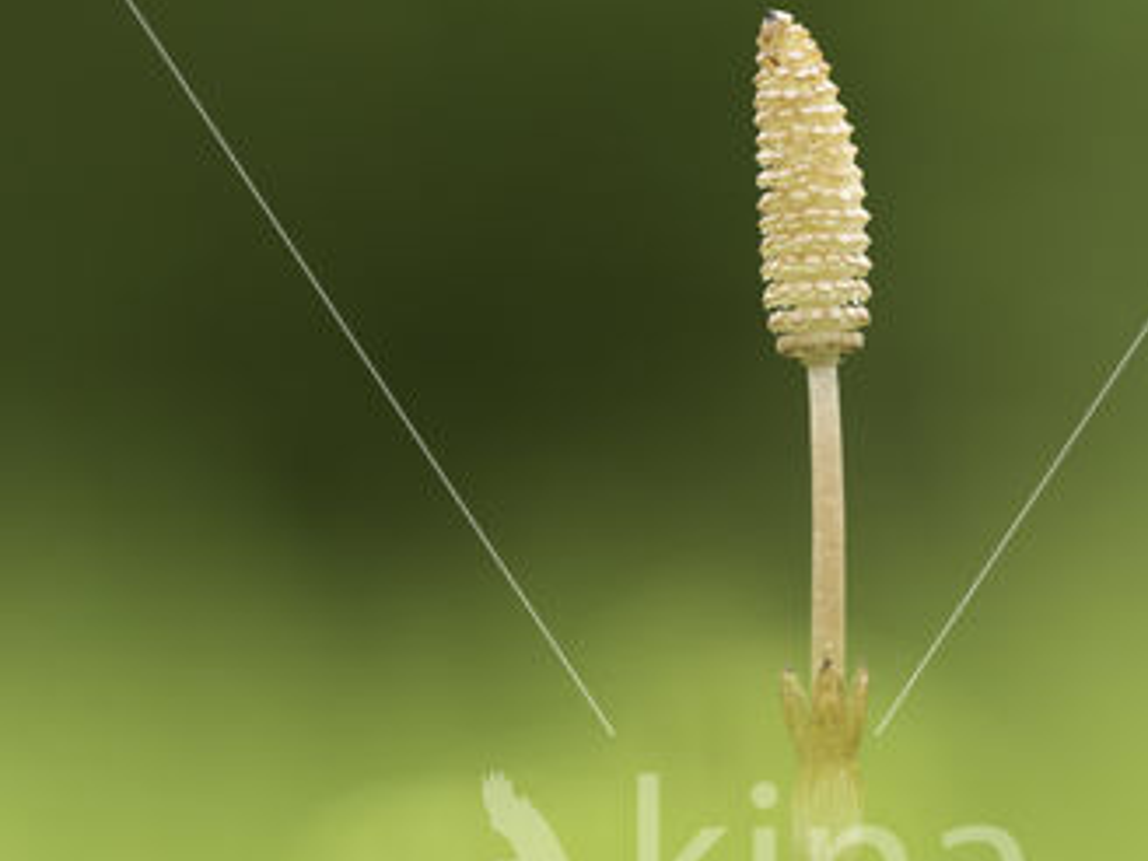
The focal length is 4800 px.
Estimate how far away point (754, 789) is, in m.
0.445
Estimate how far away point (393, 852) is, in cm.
40.7
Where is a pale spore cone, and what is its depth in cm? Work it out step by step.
Pixel: (806, 201)
Edges: (782, 12), (827, 365)
Span in pixels = √((827 − 782)² + (365 − 12)²) = 356 px
Real span ≈ 2.7 cm
Depth = focal length × real span ÷ span in pixels = 4800 × 2.7 ÷ 356 = 36.4 cm
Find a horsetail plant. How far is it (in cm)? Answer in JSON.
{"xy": [827, 810], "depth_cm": 34.6}
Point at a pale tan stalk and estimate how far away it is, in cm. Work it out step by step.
Pixel: (827, 519)
Edges: (824, 365), (831, 666)
Span in pixels = √((831 − 824)² + (666 − 365)²) = 301 px
Real span ≈ 2.2 cm
Depth = focal length × real span ÷ span in pixels = 4800 × 2.2 ÷ 301 = 35.1 cm
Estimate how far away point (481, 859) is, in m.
0.410
